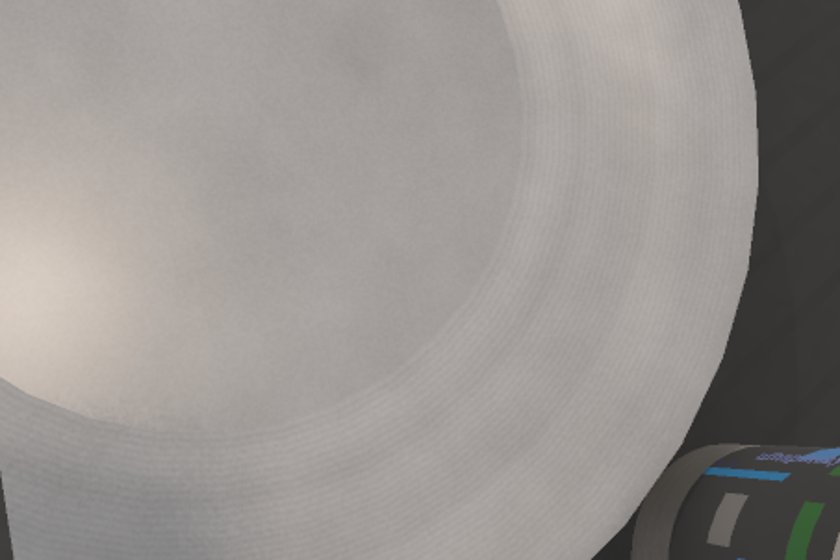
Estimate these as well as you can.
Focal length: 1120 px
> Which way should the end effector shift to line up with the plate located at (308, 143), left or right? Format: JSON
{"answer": "left"}
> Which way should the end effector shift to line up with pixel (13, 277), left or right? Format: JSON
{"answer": "left"}
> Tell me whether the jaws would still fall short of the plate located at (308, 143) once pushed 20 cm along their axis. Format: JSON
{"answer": false}
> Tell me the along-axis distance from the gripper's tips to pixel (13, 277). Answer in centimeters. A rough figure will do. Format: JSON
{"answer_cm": 10}
